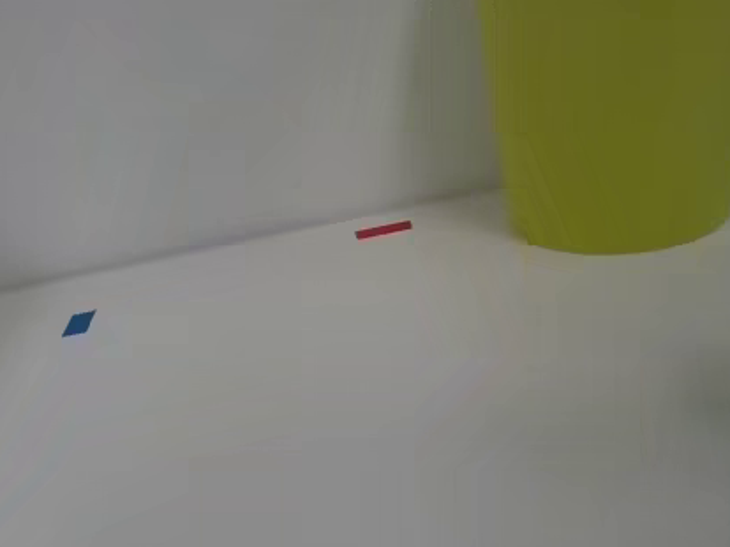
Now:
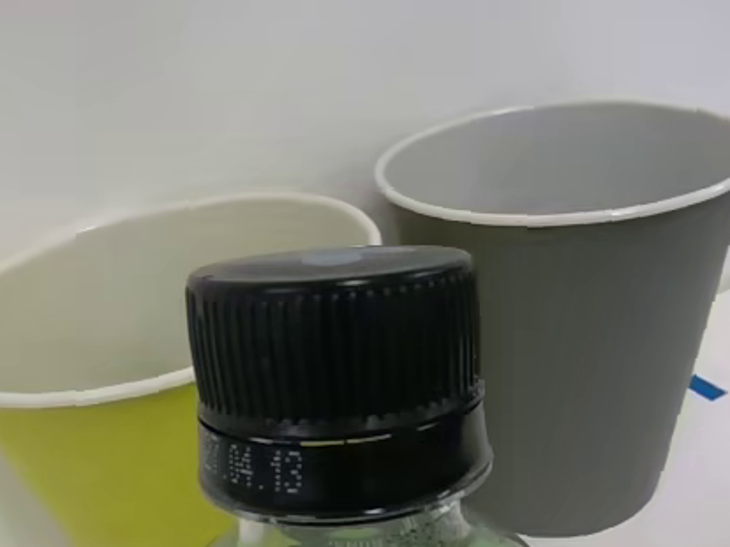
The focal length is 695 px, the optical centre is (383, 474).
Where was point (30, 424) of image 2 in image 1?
out of view
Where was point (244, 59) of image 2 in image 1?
out of view
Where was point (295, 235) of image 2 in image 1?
out of view
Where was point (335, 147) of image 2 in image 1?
out of view
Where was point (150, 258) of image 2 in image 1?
out of view
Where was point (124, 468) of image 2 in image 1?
out of view
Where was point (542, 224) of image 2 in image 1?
out of view
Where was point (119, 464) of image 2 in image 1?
out of view
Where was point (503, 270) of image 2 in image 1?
out of view
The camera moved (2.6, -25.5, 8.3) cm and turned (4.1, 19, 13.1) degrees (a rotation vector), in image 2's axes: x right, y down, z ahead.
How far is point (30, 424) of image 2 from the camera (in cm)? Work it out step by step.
In image 1: out of view, so can't triangulate
Depth ≈ 25.1 cm
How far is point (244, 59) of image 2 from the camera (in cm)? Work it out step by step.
In image 1: out of view, so can't triangulate
Depth ≈ 38.0 cm
